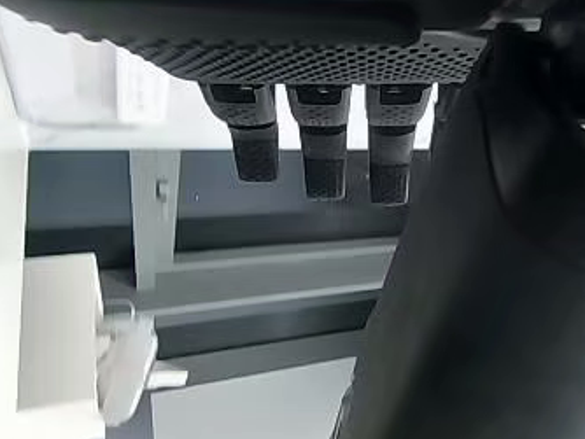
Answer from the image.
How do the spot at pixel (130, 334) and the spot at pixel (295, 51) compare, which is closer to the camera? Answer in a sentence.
Of the spot at pixel (130, 334) and the spot at pixel (295, 51), the lower depth value goes to the spot at pixel (295, 51).

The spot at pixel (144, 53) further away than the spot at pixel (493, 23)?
yes

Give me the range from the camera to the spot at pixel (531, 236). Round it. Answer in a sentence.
The spot at pixel (531, 236) appears at a camera distance of 6 centimetres.

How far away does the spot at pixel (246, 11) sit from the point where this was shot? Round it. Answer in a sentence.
The range from the camera to the spot at pixel (246, 11) is 6 centimetres.

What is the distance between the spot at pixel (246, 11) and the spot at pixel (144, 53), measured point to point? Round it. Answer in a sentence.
A string stretched from the spot at pixel (246, 11) to the spot at pixel (144, 53) would measure 3 centimetres.

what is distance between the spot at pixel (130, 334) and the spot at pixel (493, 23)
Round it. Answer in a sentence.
Measured in 3D, the distance from the spot at pixel (130, 334) to the spot at pixel (493, 23) is 98 centimetres.

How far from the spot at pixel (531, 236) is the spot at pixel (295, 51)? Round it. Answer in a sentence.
The spot at pixel (295, 51) and the spot at pixel (531, 236) are 5 centimetres apart.

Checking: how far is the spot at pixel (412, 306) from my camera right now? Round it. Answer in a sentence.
Relative to the camera, the spot at pixel (412, 306) sits at a depth of 8 centimetres.

